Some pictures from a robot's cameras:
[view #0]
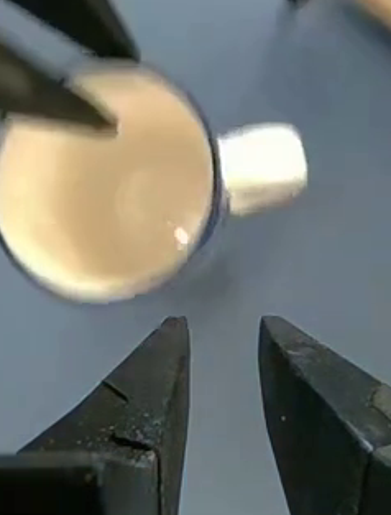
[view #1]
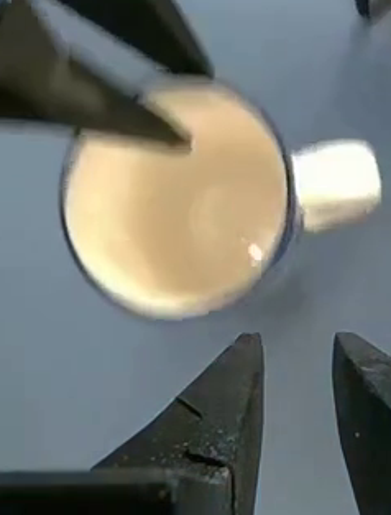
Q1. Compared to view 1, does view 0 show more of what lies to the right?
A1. Yes

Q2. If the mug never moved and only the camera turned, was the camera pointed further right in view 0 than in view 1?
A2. Yes

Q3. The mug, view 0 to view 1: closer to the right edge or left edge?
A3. Right edge

